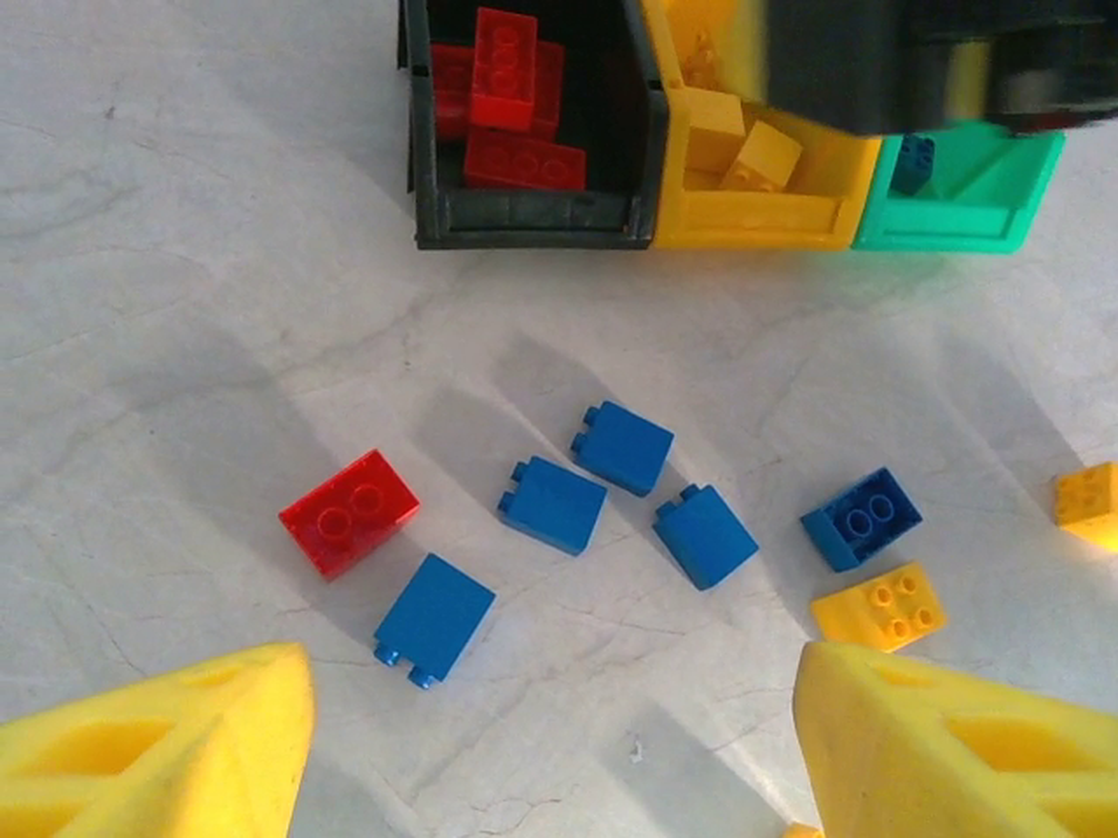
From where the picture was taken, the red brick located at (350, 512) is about 28.0 cm away.
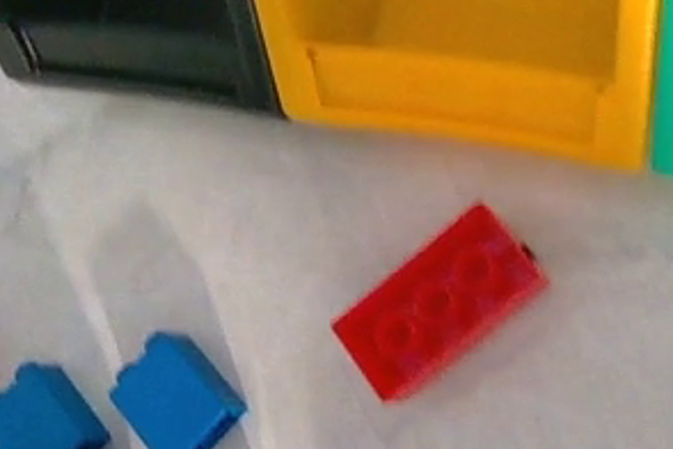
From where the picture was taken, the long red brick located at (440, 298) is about 28.6 cm away.
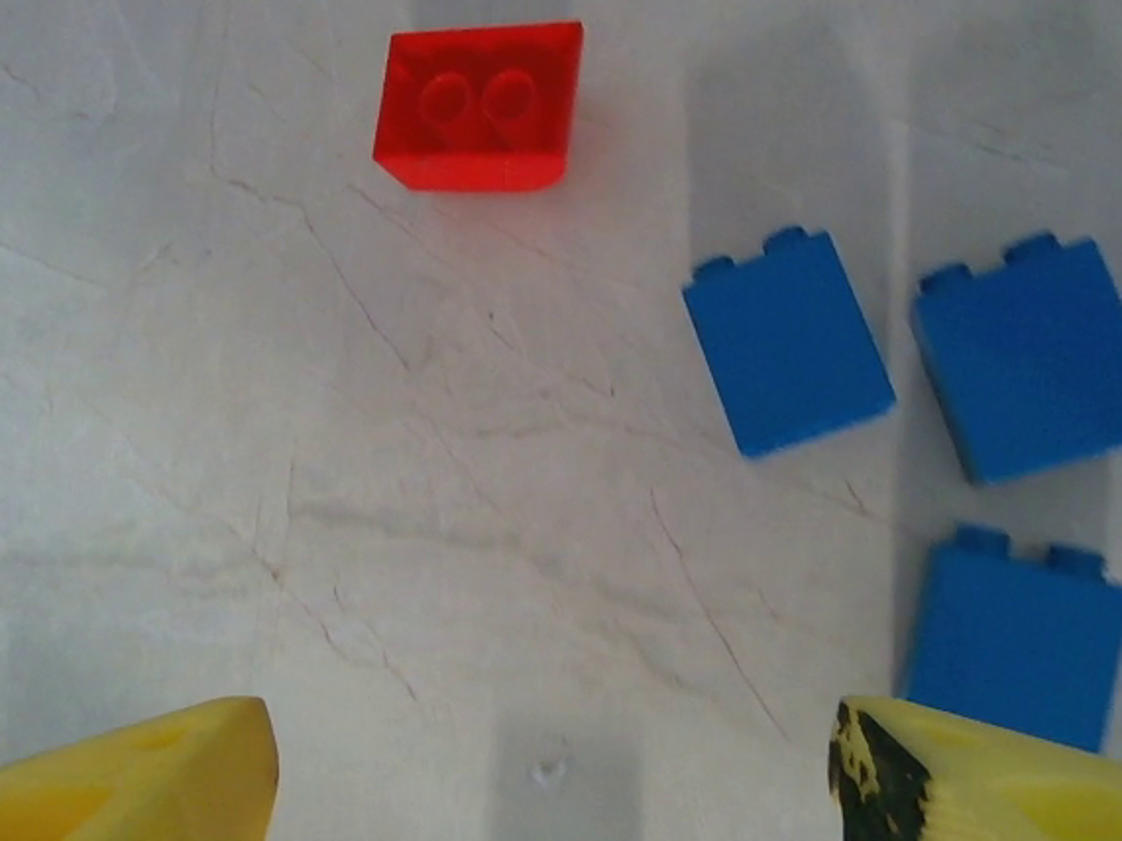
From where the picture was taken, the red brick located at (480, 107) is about 17.5 cm away.
